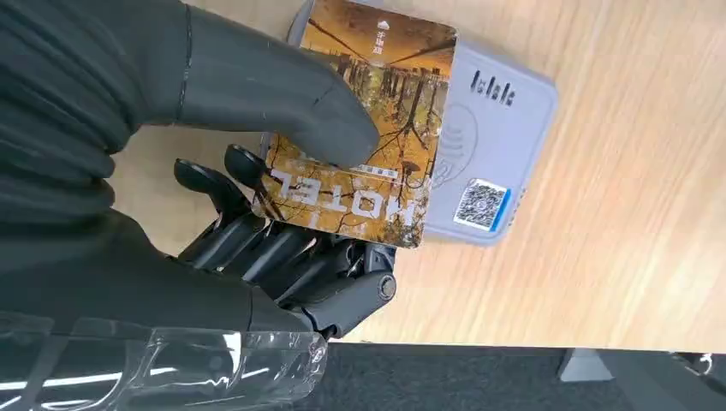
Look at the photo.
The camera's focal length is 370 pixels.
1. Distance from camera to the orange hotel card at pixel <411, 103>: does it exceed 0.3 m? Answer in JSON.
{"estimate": false}
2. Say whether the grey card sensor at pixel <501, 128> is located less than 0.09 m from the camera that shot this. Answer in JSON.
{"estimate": false}
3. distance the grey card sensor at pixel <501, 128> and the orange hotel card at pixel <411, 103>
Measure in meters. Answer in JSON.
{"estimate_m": 0.060}
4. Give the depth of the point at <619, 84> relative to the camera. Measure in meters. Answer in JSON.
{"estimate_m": 0.212}
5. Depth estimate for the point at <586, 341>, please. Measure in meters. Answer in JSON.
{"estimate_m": 0.268}
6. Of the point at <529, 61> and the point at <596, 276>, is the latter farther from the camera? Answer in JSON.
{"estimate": true}
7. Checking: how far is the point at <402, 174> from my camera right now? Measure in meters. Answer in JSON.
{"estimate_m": 0.127}
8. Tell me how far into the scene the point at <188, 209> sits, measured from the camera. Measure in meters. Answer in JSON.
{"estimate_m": 0.179}
